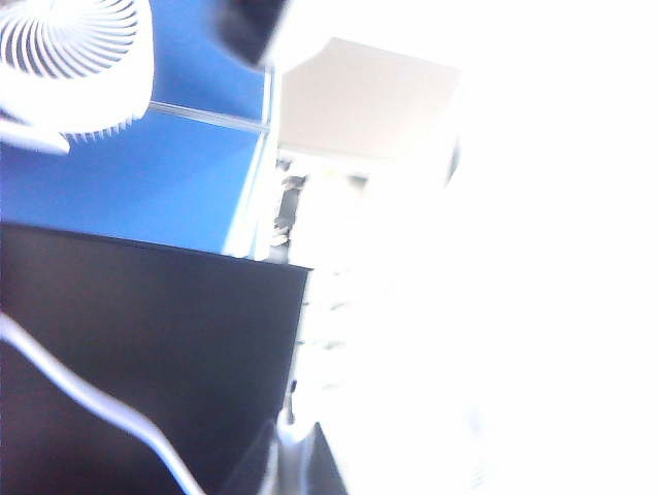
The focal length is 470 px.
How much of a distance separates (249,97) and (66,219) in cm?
35.9

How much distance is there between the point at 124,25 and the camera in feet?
1.940

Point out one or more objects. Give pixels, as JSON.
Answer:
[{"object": "cable", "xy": [94, 407]}]

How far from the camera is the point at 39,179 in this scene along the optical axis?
721 millimetres

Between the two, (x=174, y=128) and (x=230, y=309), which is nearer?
(x=230, y=309)

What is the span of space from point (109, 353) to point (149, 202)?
353 millimetres

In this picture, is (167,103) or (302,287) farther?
(167,103)

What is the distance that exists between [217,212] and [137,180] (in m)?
0.138

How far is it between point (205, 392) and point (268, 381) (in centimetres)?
5.7

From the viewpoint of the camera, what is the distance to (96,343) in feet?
1.464

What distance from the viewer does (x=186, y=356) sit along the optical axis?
17.12 inches

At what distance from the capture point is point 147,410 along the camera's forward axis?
422 mm

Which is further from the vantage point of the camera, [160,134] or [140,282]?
[160,134]

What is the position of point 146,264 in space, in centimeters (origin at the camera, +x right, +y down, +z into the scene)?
(-19.1, 1.9, 47.7)

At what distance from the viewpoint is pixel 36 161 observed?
735 mm

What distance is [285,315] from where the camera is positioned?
0.444m

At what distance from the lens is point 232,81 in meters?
0.816

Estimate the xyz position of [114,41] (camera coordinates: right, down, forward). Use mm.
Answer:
(-281, -260, 598)
